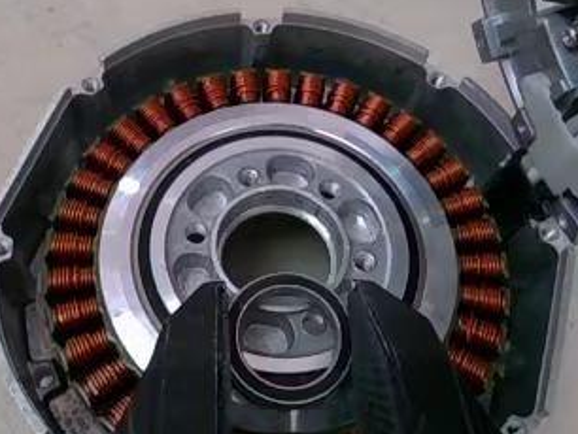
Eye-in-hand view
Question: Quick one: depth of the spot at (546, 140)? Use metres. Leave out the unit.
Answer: 0.117

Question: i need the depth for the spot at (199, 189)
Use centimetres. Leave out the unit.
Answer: 12.4

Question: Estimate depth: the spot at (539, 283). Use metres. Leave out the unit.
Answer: 0.123

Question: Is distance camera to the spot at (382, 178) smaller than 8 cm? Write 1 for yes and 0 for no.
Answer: 0

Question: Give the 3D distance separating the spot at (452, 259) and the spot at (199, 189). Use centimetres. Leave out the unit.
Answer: 4.3

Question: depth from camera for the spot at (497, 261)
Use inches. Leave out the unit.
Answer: 4.9

